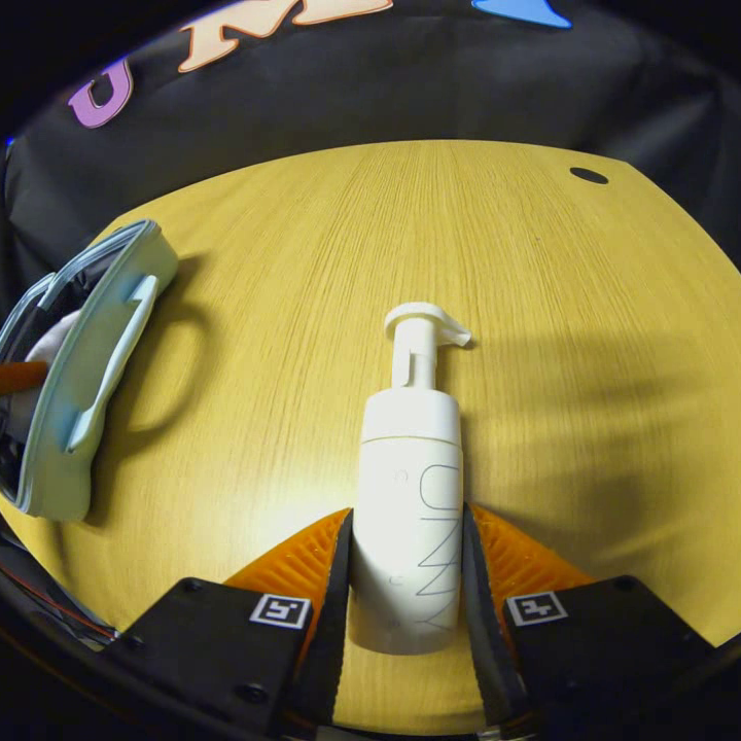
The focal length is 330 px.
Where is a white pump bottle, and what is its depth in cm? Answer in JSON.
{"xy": [410, 493], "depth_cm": 11.8}
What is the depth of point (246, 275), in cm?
23.8
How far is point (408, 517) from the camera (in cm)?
11.3
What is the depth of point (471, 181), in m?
0.28
